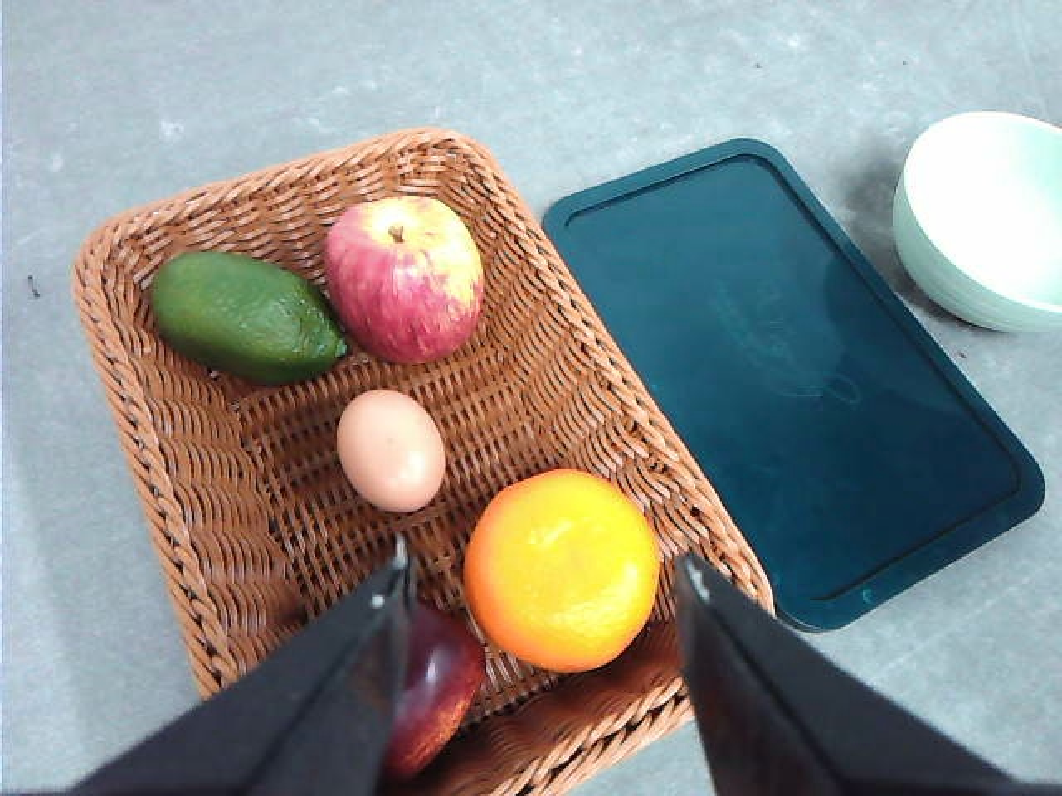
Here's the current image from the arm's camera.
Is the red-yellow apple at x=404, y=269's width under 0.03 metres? nope
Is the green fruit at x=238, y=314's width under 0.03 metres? nope
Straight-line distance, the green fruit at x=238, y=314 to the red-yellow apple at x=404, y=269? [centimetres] about 7.4 centimetres
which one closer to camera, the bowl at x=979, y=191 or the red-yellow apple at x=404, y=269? the red-yellow apple
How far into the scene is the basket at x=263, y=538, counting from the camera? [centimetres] about 32.3 centimetres
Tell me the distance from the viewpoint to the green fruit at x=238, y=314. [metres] about 0.324 metres
